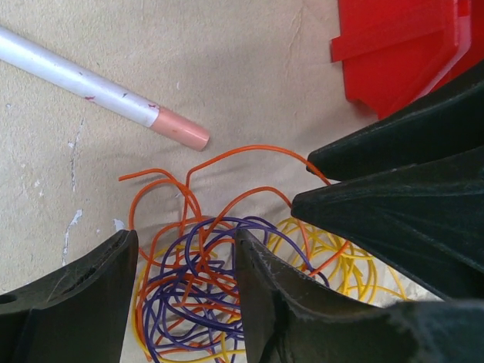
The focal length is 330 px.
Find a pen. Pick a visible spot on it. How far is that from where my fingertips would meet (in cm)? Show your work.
Where the fingertips would meet: pixel (184, 237), depth ≈ 14.8 cm
Pen: pixel (78, 78), depth ≈ 15.2 cm
Forward = object depth - fingertip depth = 15.2 - 14.8 = 0.4 cm
Right of the fingertips ≈ -4.9 cm
Down from the fingertips ≈ -7.2 cm
Straight-line distance = √(forward² + right² + down²) = √(0.4² + (-4.9)² + (-7.2)²) = 8.7 cm
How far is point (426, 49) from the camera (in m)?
0.15
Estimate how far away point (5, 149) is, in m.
0.15
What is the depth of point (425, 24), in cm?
15.0
